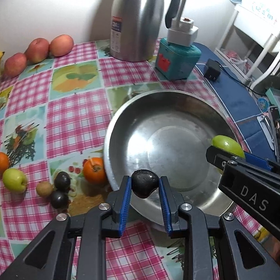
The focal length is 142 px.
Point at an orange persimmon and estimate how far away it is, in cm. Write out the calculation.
Position in the image: (94, 170)
Opposite edges: (90, 157), (96, 185)
Size in the image = sqrt((96 - 90)^2 + (185 - 157)^2) = 29 px
Real size: about 3.5 cm
Depth = focal length * real size / size in the image = 142 * 3.5 / 29 = 17.1 cm
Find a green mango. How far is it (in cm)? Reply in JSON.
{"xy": [227, 144], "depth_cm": 13.3}
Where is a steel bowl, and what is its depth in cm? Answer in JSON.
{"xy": [122, 127], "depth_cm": 21.2}
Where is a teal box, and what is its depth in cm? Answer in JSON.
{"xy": [176, 59], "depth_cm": 25.1}
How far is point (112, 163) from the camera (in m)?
0.179
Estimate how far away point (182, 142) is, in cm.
24.1
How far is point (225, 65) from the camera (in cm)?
42.4
